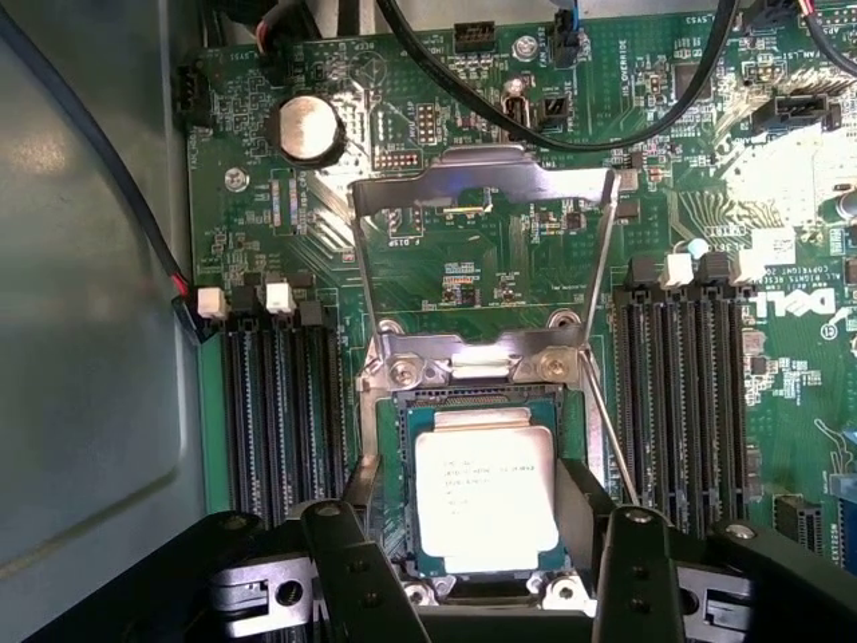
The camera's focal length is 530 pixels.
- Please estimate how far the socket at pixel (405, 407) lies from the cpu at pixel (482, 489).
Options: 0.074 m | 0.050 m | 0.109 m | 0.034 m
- 0.034 m
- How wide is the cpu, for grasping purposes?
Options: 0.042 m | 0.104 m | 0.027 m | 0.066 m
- 0.042 m
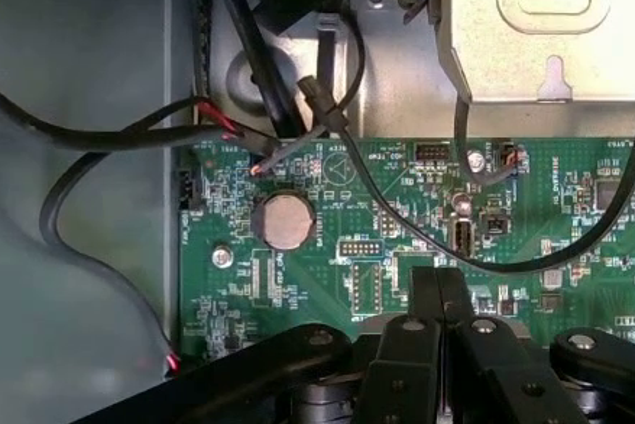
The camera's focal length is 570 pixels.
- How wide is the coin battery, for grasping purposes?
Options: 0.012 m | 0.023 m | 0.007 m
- 0.023 m
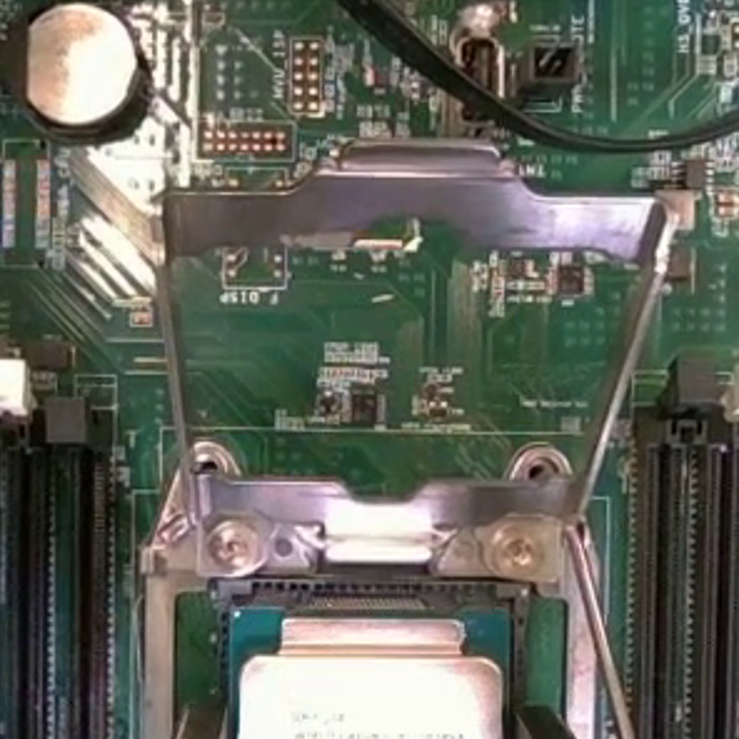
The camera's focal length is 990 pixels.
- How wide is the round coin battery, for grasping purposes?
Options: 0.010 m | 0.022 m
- 0.022 m
